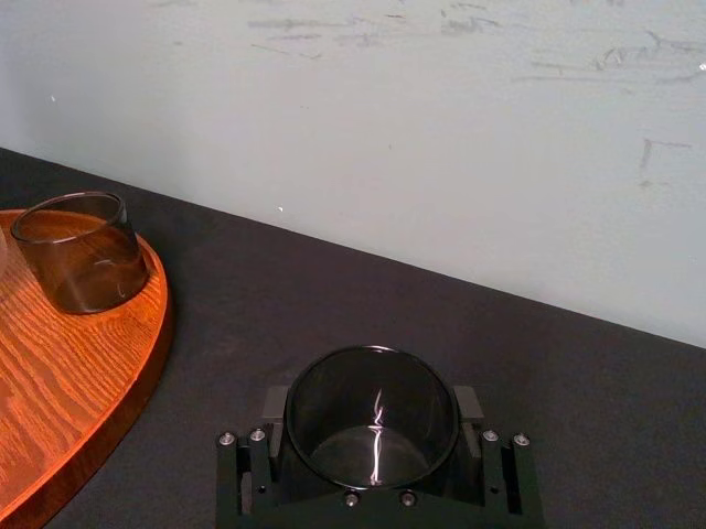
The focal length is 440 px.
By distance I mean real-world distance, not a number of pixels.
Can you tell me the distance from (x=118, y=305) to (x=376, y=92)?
9.25 inches

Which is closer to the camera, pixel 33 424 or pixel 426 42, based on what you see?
pixel 33 424

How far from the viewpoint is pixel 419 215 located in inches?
13.24

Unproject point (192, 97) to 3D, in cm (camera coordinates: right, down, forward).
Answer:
(-14.4, -15.4, 38.1)

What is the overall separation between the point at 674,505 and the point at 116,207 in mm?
368

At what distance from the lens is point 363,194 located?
35.0 cm

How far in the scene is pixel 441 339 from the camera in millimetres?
284

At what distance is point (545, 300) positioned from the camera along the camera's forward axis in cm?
32.3

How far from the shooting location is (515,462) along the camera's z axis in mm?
144

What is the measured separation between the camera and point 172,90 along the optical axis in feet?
1.273

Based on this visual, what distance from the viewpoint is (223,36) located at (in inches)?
13.15

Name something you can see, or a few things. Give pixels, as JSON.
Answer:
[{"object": "dark glass", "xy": [372, 435]}]

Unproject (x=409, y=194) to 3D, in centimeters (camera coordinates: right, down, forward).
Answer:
(4.1, -5.8, 33.1)

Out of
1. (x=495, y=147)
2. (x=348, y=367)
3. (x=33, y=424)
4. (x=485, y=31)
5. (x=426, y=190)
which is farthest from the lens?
(x=426, y=190)

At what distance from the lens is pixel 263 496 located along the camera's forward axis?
138mm

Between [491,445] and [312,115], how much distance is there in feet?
0.889

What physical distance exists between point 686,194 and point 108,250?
0.357 metres
